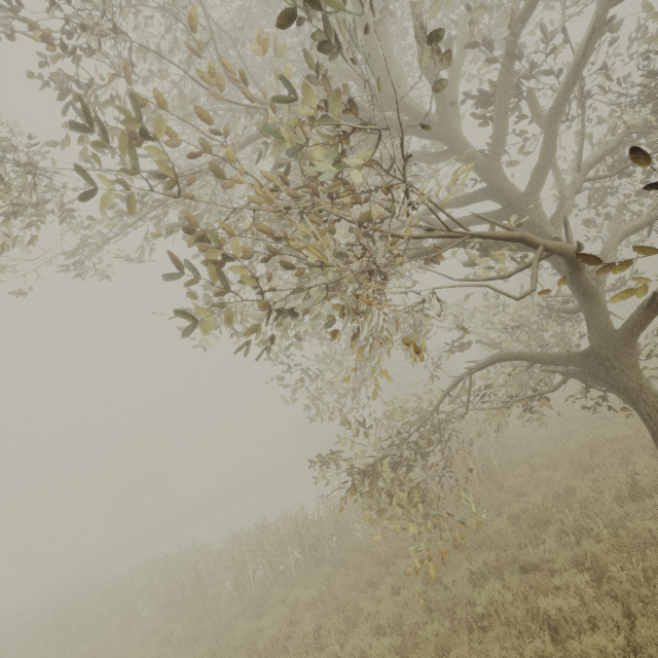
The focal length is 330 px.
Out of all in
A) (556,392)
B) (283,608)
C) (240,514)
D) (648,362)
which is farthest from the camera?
(240,514)

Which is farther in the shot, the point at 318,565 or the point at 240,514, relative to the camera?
the point at 240,514

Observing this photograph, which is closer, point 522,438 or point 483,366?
point 483,366

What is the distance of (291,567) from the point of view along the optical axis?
10.2m

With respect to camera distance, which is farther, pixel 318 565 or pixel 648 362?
pixel 648 362

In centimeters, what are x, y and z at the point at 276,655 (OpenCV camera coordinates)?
(-117, 722, 728)

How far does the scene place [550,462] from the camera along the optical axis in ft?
33.3

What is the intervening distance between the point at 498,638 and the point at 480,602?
2.35 ft

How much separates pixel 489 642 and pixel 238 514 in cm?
3155

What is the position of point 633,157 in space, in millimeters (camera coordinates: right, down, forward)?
(1906, -1070, 2057)

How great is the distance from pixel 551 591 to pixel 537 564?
1040 millimetres

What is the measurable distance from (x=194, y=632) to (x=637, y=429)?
49.0 ft

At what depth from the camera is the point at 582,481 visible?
8453 mm

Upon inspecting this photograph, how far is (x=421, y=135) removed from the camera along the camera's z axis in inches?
241

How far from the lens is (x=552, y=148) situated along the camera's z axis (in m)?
5.29

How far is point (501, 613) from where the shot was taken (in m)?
5.84

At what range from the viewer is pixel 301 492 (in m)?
28.5

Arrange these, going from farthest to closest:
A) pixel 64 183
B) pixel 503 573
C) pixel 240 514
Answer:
pixel 240 514
pixel 503 573
pixel 64 183

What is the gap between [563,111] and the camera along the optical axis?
511cm

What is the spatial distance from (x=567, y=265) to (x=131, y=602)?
1931 centimetres
